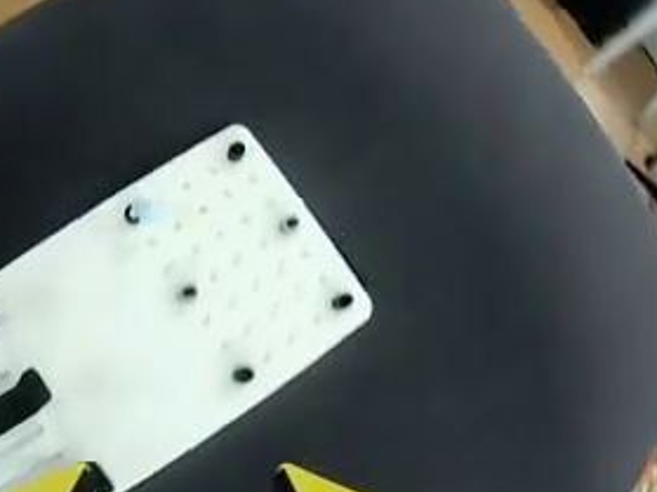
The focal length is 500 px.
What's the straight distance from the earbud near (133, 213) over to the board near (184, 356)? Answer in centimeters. 9.4
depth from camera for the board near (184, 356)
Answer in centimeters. 28.7
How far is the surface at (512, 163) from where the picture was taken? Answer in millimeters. 428
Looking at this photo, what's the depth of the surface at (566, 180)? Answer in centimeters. 45.2
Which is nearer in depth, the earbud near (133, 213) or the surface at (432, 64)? earbud near (133, 213)
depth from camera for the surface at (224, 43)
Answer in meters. 0.361
